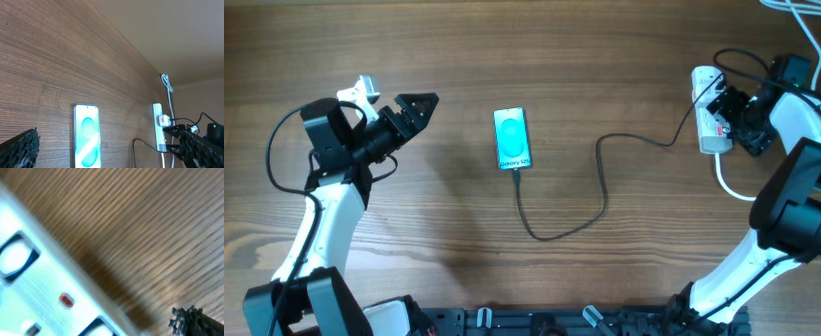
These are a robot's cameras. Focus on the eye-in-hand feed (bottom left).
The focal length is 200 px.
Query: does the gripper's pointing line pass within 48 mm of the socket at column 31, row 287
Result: yes
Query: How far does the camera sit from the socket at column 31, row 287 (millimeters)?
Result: ~94 mm
